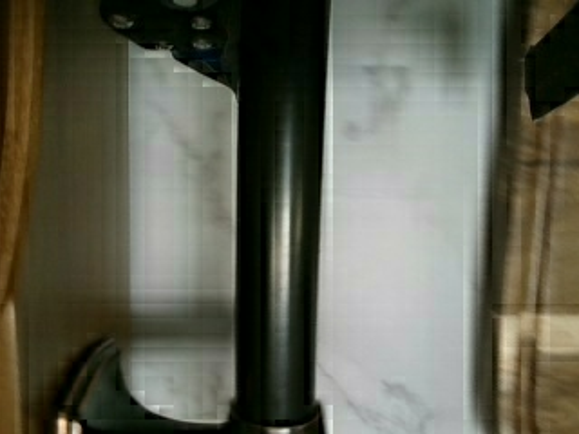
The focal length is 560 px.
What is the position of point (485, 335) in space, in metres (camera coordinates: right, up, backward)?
(0.076, -0.046, -0.220)

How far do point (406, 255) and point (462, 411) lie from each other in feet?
0.225

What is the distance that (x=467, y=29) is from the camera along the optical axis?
0.210 meters

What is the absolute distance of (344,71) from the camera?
0.211m

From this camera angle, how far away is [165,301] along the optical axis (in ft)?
0.714

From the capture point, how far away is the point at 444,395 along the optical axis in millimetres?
228

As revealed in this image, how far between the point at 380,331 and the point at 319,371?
1.16 inches

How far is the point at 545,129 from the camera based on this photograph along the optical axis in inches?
8.02

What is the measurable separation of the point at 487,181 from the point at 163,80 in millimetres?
129

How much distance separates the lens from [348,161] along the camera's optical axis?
21.5cm

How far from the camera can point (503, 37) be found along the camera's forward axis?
0.209m

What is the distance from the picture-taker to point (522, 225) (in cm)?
20.7

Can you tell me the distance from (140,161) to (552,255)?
158 millimetres

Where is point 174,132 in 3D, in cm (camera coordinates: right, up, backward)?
(-4.3, 3.2, -21.0)

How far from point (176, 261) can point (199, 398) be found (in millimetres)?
56

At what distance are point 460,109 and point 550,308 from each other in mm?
82

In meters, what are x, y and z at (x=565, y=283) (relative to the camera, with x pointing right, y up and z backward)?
(0.102, -0.024, -0.211)

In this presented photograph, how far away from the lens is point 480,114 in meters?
0.214
